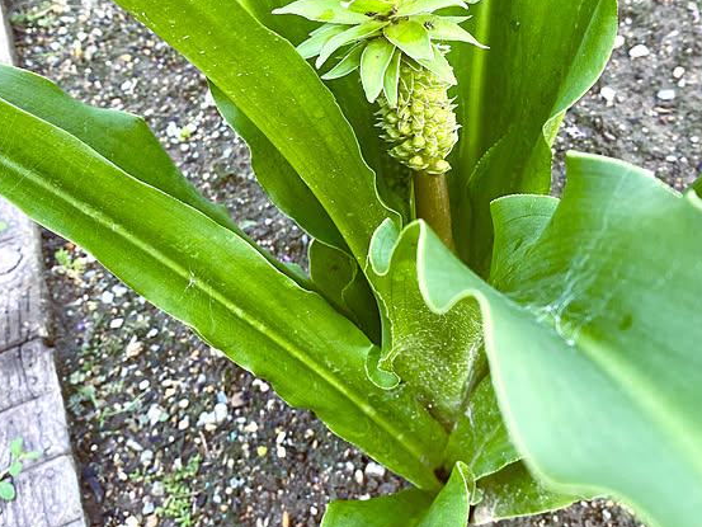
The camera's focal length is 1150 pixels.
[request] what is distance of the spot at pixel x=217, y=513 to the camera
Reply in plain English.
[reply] About 680 millimeters.
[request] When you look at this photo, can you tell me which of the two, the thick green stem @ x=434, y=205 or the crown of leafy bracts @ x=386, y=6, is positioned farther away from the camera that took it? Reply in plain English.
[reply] That would be the thick green stem.
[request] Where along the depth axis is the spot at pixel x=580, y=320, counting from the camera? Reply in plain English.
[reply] 377 millimeters, roughly.
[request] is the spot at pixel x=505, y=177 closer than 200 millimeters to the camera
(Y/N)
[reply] N
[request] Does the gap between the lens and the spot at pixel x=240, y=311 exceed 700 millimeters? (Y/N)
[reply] N
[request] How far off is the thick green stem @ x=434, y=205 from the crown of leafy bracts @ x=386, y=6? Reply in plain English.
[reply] 124 millimeters
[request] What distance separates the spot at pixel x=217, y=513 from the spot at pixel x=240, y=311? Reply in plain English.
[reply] Straight line: 210 millimeters.
